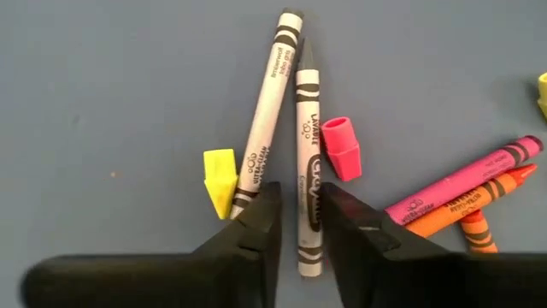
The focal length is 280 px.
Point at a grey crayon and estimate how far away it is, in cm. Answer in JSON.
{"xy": [308, 162], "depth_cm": 10.0}
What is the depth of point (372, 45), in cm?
10.5
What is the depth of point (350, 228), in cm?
7.4
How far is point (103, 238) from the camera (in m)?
0.10
